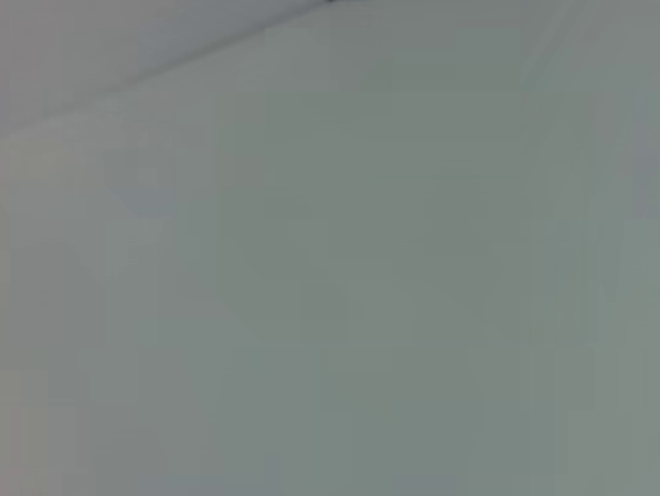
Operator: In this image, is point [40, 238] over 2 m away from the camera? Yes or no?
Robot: No
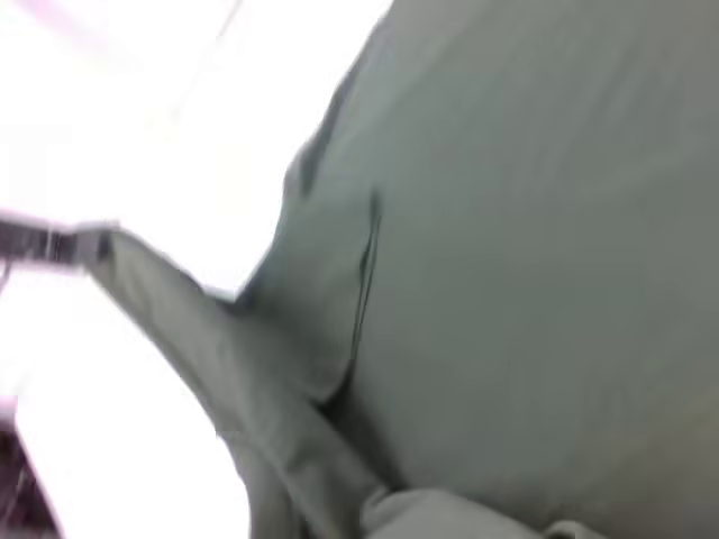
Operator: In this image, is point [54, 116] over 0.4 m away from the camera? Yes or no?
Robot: Yes
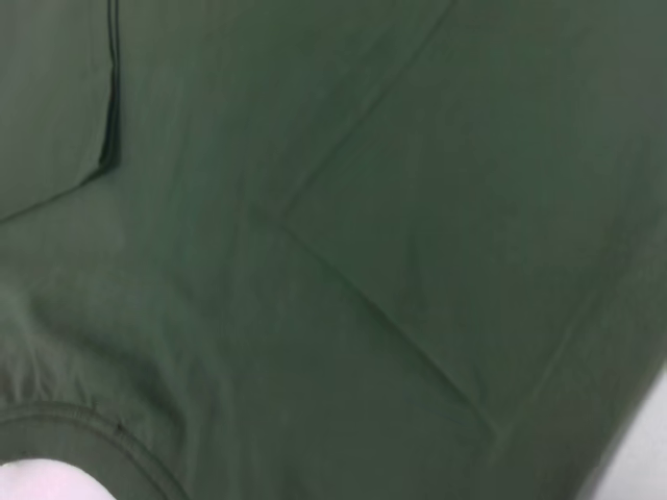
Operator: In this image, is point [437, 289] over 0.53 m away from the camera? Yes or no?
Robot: No
